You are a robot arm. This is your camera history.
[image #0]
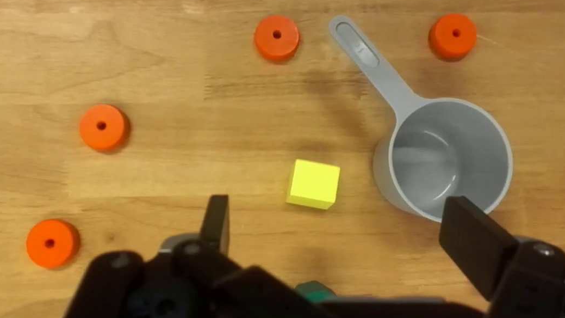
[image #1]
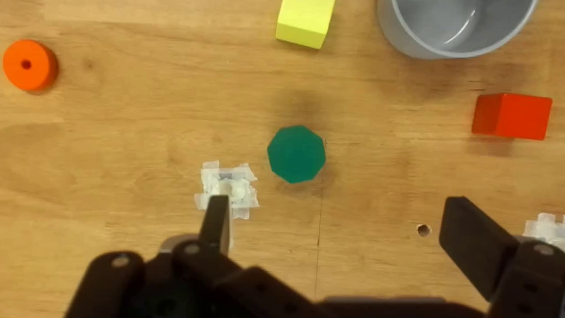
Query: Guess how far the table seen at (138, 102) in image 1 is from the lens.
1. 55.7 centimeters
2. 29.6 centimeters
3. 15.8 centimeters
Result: 2. 29.6 centimeters
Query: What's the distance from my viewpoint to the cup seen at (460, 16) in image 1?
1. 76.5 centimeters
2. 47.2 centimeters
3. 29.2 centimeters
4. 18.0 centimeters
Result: 3. 29.2 centimeters
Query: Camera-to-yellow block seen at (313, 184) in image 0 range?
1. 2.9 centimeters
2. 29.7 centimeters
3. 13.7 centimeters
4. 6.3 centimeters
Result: 2. 29.7 centimeters
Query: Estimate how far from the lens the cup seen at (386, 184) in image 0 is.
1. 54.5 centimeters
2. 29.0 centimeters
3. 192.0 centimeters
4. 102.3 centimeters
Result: 2. 29.0 centimeters
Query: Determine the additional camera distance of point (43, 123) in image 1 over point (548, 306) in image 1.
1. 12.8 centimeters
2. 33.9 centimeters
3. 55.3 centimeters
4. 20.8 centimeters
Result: 4. 20.8 centimeters
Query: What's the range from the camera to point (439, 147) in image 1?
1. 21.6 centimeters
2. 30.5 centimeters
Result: 2. 30.5 centimeters
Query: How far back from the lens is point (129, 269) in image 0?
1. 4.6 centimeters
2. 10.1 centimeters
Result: 2. 10.1 centimeters
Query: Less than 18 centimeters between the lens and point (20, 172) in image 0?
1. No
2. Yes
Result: 1. No
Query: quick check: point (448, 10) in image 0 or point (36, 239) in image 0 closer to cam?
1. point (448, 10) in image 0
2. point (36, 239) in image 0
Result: 2. point (36, 239) in image 0
